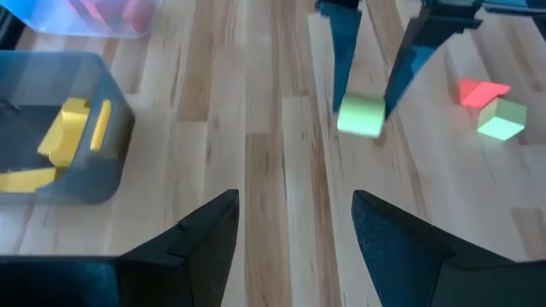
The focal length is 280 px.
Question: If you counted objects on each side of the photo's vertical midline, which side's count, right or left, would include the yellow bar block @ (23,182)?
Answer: left

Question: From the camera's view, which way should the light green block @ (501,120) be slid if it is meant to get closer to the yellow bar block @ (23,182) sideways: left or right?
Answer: left

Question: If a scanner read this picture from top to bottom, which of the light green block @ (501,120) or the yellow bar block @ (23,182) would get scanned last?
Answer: the yellow bar block

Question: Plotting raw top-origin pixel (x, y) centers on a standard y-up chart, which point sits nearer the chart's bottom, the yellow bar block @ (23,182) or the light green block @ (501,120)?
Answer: the light green block

